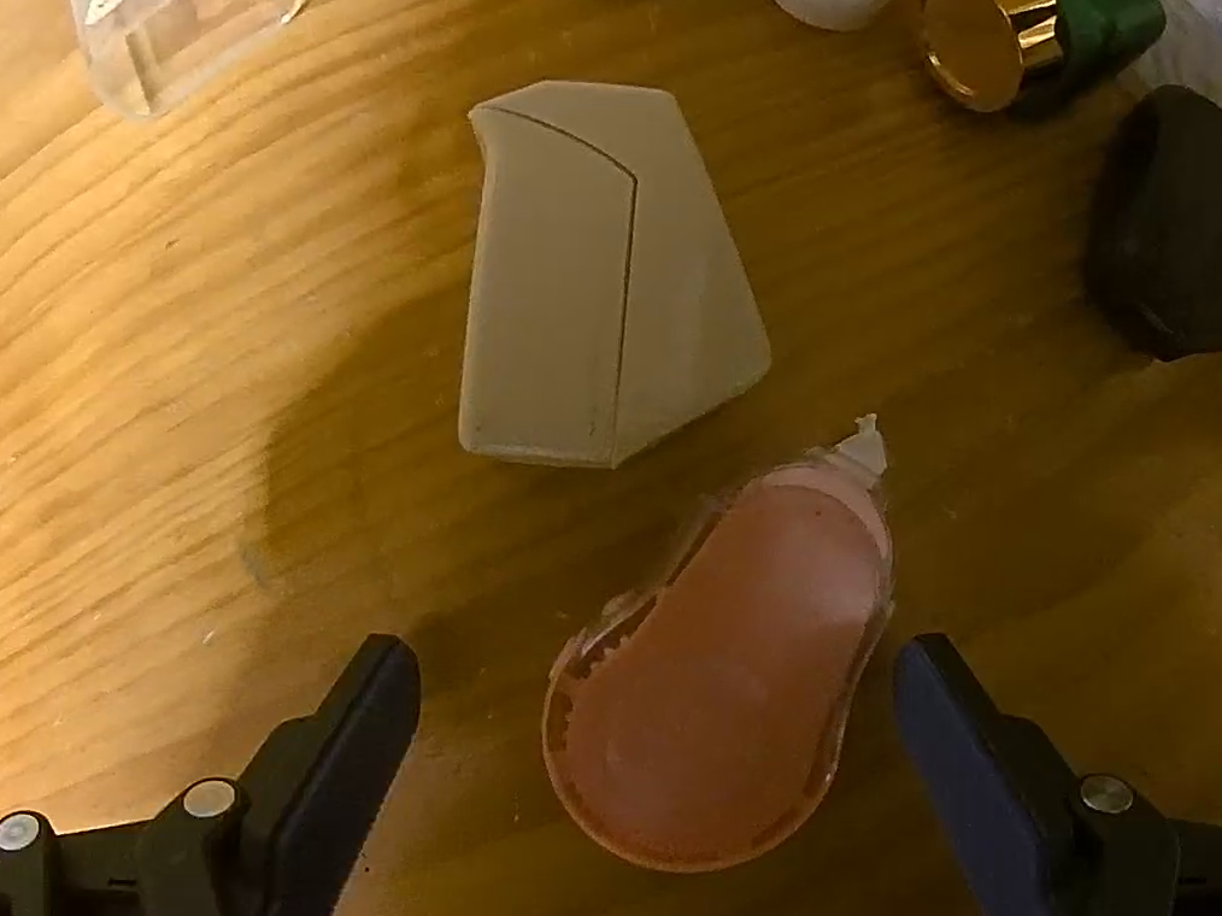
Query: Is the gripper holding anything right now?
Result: No, its jaws are open and it isn't holding anything.
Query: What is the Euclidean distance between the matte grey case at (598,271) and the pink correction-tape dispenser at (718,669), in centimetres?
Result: 6.1 centimeters
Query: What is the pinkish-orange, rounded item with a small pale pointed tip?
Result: A correction-tape dispenser
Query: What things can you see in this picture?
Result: On a wooden surface there are a grey angular plastic case, a pinkish-orange correction-tape dispenser, a clear plastic item, a green and gold item, a dark rounded object and part of something white, with two dark gripper jaws at the bottom.
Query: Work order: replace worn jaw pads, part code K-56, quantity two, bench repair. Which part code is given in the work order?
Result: The part code is K-56.
